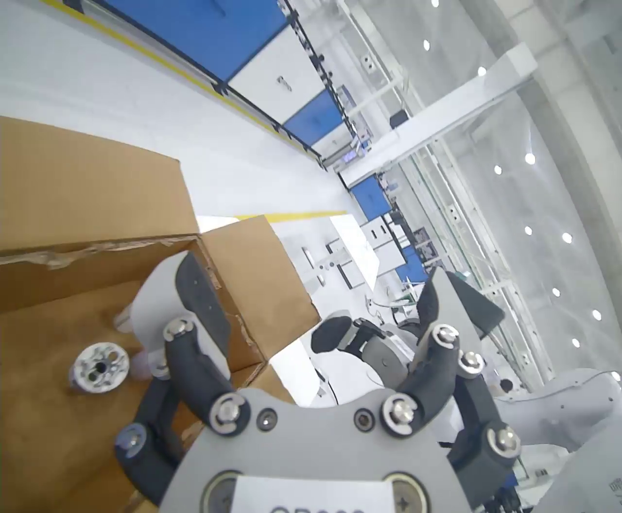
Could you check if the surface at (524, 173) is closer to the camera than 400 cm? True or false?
False.

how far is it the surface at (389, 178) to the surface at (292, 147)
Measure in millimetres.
About 3382 mm.

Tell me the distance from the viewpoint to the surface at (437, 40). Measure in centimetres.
About 463.9 cm.

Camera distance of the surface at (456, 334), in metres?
About 0.081 m.

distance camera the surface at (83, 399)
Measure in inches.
About 10.6 in.

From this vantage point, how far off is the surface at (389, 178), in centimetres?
About 634.6 cm.

